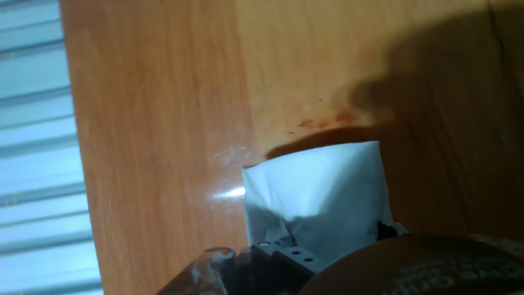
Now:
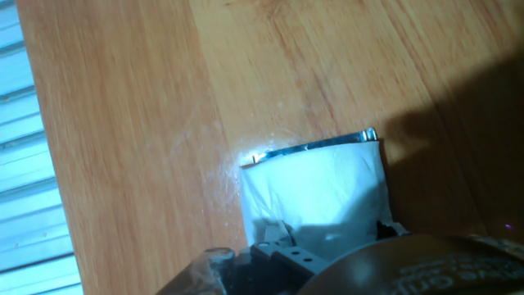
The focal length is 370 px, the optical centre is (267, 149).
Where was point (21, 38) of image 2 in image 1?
[74, 132]
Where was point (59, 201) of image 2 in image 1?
out of view
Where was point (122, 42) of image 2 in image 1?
[181, 154]
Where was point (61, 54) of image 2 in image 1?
[117, 156]
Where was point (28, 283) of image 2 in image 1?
out of view
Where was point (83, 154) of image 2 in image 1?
[131, 259]
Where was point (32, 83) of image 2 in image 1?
[83, 180]
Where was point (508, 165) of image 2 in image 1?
out of view
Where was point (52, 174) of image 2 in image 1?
[97, 273]
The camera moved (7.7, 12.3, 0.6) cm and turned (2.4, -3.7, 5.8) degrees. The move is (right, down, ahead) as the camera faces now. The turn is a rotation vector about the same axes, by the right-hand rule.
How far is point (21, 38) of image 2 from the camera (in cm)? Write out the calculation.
Match in image 1: (74, 132)
Lens distortion: small
Without the rotation = (74, 132) rotated by (-2.4, 3.7, -5.8) degrees = (103, 166)
Shift in y = 166 − 38 = 128 px
Pixels from centre = 166 − 149 = 17 px
Depth = (focal length × move down − pixels from centre × move ahead) / shift = (370 × 12.3 − 17 × 0.6) / 128 = (4551 − 10.2) / 128 = 4540.8 / 128 = 35.5 cm
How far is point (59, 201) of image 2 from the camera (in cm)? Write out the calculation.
Match in image 1: out of view, so can't triangulate
Depth by eye ≈ 34.5 cm
